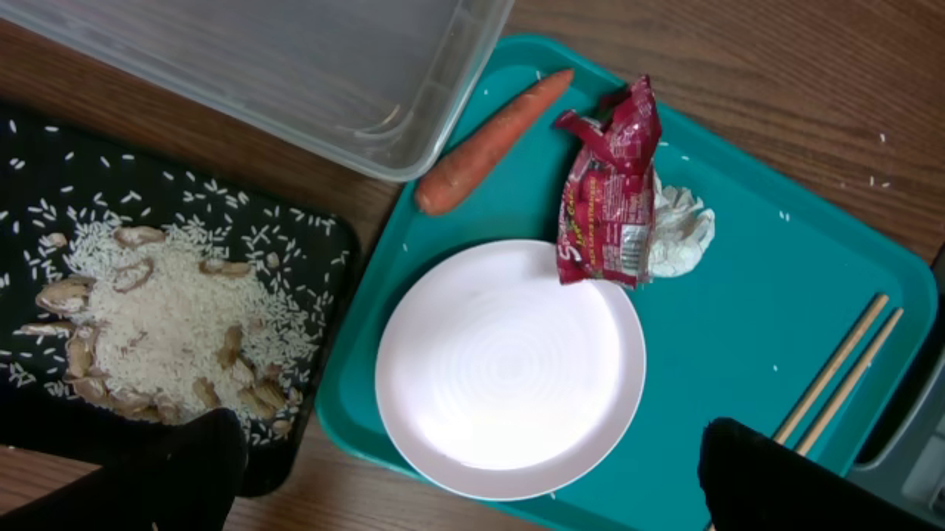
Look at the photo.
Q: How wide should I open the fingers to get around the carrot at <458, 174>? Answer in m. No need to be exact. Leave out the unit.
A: 0.02
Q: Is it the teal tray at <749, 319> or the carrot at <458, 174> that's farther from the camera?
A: teal tray
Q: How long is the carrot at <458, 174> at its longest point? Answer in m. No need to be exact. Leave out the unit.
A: 0.12
